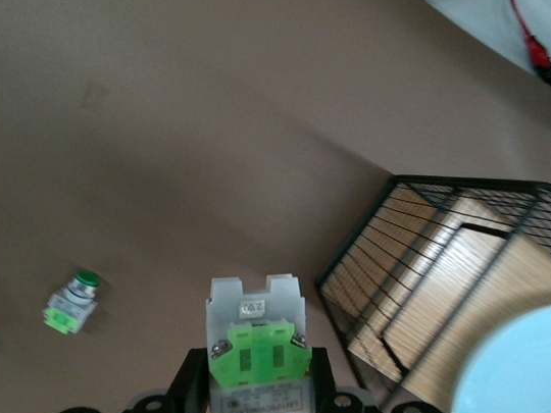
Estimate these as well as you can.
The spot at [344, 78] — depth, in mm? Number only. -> 433
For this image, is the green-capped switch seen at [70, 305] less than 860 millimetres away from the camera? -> Yes
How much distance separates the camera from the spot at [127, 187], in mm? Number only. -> 438
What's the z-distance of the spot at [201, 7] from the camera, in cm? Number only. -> 42.2
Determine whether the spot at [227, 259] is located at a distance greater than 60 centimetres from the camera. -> No
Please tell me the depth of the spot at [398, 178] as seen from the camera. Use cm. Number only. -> 43.1
